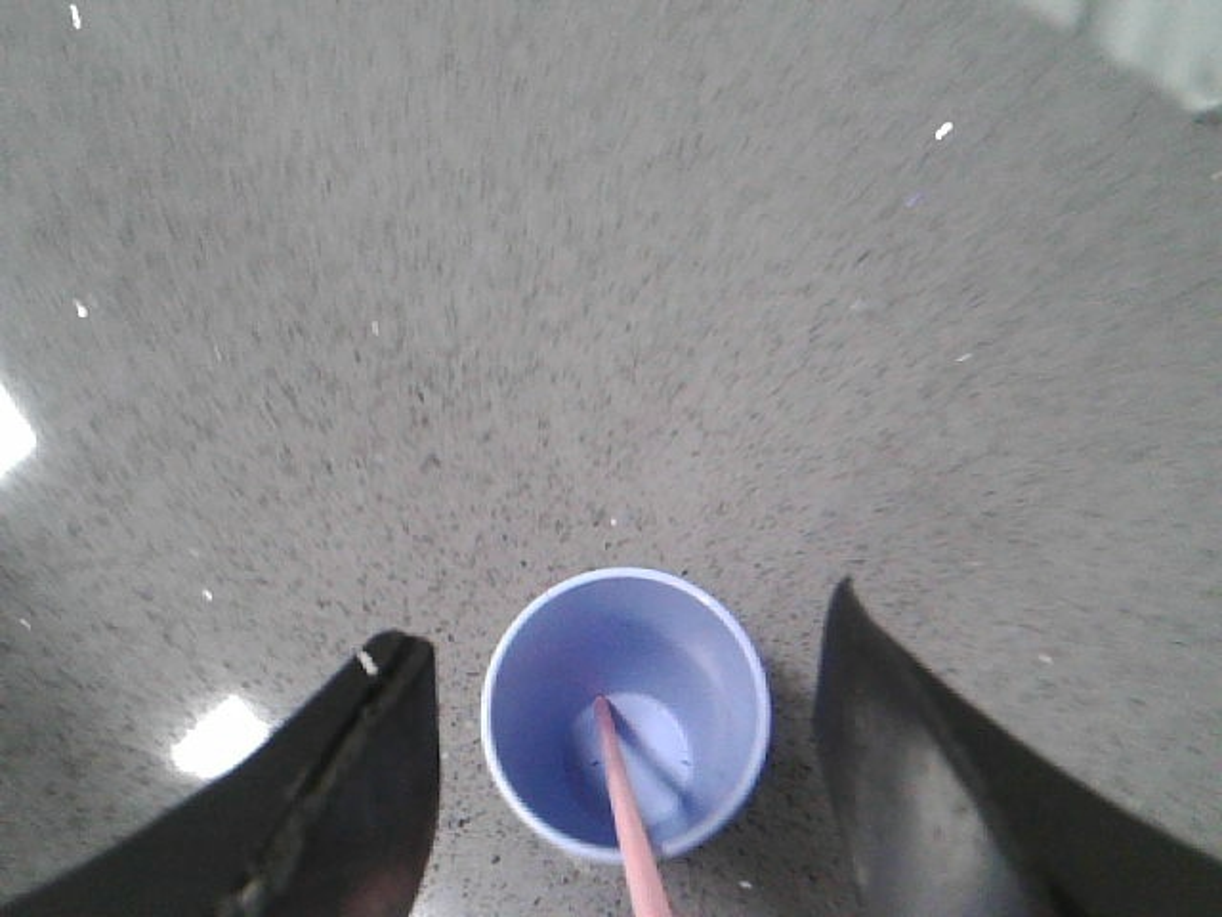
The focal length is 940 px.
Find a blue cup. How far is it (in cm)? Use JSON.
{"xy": [631, 635], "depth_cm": 30.6}
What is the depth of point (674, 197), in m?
0.47
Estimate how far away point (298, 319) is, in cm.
43.9
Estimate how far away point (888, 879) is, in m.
0.09
